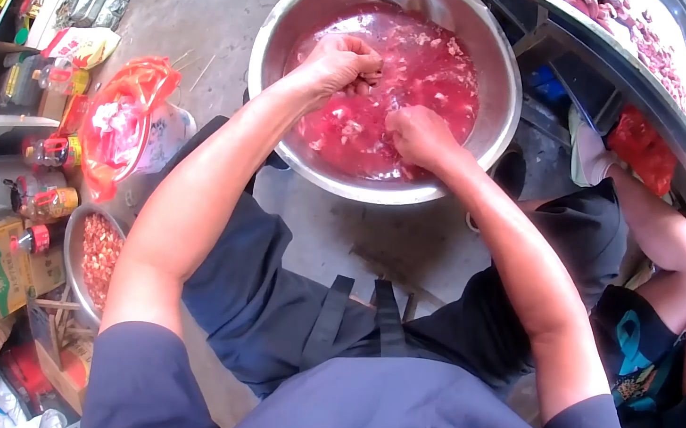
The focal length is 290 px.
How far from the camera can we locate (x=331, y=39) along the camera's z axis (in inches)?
11.16

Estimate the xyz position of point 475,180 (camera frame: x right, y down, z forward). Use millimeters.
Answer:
(149, -41, 302)

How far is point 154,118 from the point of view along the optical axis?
0.517 m

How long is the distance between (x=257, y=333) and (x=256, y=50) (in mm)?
381

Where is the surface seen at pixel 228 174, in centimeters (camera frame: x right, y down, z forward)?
(-10.3, -3.8, 24.7)

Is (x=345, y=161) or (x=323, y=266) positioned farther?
(x=323, y=266)

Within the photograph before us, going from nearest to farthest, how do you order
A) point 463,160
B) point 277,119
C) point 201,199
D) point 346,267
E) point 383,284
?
point 201,199 → point 277,119 → point 463,160 → point 383,284 → point 346,267

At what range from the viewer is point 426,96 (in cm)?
41.5

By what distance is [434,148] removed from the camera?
1.087ft

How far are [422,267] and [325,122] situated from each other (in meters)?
0.466

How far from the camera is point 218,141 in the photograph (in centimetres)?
23.9

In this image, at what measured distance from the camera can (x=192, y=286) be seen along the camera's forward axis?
0.934ft

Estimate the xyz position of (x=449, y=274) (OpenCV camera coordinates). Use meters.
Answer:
(0.289, 0.160, 0.732)

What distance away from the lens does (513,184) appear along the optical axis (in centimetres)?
65.9

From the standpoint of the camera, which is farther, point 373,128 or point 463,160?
point 373,128

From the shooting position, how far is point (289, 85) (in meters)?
0.260

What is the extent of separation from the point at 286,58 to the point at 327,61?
6.88 inches

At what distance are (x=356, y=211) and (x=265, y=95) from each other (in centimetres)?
48.6

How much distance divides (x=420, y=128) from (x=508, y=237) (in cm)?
17.1

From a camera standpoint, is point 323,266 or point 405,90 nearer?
point 405,90

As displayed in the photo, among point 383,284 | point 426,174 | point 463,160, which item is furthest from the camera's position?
point 383,284

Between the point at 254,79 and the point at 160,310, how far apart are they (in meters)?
0.323

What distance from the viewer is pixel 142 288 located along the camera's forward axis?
7.14 inches
